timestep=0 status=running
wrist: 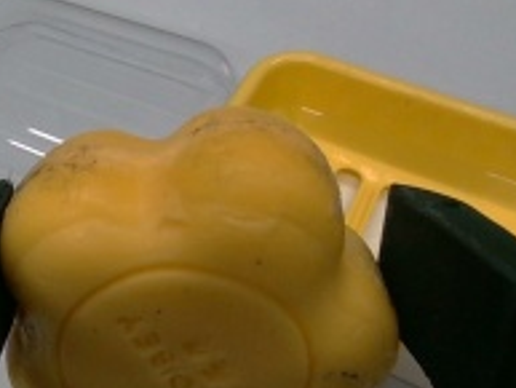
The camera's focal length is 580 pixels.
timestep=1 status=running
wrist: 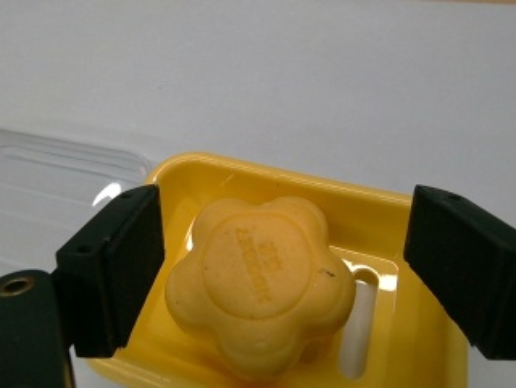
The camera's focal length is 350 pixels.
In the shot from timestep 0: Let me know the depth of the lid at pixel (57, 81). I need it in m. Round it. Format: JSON {"result_m": 0.26}
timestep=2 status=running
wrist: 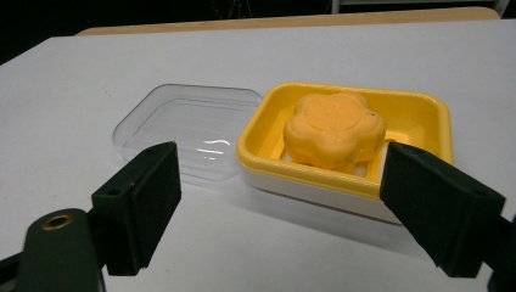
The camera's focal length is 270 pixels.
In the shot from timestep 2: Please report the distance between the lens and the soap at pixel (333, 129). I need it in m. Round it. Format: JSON {"result_m": 0.16}
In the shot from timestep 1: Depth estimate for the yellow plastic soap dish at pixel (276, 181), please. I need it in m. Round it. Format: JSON {"result_m": 0.15}
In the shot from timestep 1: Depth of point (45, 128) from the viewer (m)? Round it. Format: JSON {"result_m": 0.22}
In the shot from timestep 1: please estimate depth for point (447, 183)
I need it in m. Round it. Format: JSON {"result_m": 0.18}
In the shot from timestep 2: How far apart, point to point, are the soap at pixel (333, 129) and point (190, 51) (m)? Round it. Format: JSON {"result_m": 0.29}
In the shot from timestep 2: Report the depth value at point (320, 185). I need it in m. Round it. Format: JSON {"result_m": 0.15}
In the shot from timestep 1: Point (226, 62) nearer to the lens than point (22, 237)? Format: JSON {"result": false}
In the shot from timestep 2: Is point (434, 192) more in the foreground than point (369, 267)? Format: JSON {"result": true}
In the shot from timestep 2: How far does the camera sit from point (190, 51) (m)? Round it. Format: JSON {"result_m": 0.38}
